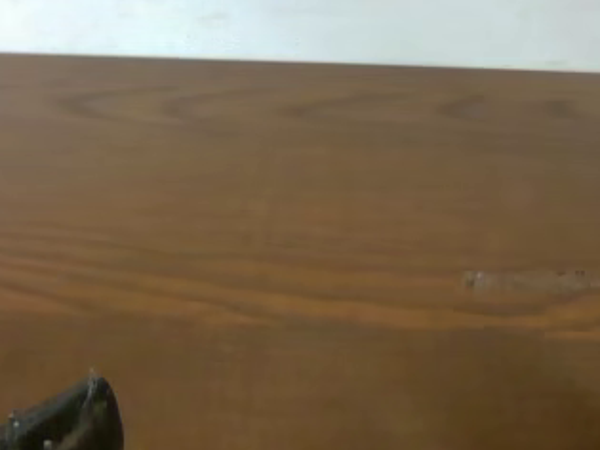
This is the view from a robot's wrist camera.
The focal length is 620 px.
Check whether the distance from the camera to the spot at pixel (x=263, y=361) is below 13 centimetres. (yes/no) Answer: No
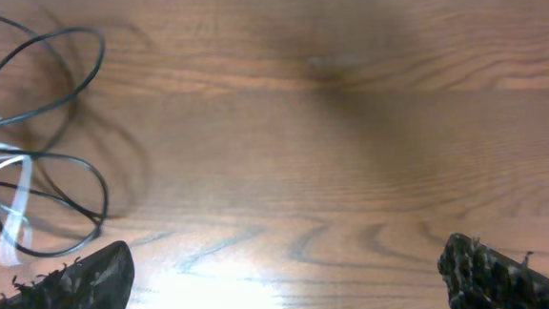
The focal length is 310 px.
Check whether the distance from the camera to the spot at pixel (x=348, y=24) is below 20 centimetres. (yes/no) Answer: No
